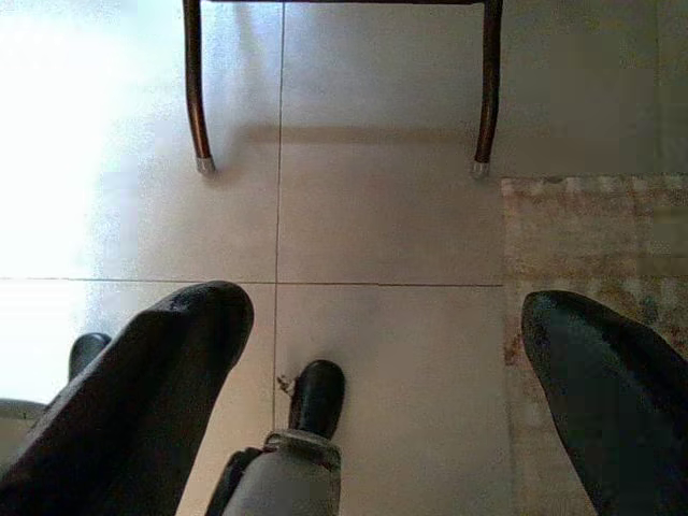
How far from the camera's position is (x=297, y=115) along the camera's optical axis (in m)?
0.69

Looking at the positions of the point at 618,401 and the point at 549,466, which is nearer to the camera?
the point at 618,401

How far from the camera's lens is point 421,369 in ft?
2.17

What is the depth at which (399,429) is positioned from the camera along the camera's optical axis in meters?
0.65

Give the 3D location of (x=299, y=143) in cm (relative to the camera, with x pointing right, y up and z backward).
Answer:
(-7.1, 17.3, -68.9)

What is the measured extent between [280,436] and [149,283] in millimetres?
435

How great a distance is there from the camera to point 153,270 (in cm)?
67.8

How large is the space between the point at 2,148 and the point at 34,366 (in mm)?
352

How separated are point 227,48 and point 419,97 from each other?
1.054ft

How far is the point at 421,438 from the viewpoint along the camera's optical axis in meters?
0.65

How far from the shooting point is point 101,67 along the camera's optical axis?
0.71 meters

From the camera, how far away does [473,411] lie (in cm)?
65.7

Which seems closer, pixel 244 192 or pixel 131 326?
pixel 131 326

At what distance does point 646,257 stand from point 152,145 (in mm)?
801

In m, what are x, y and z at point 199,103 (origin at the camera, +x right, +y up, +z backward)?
(-0.200, 0.206, -0.600)

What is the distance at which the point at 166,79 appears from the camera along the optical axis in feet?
2.31
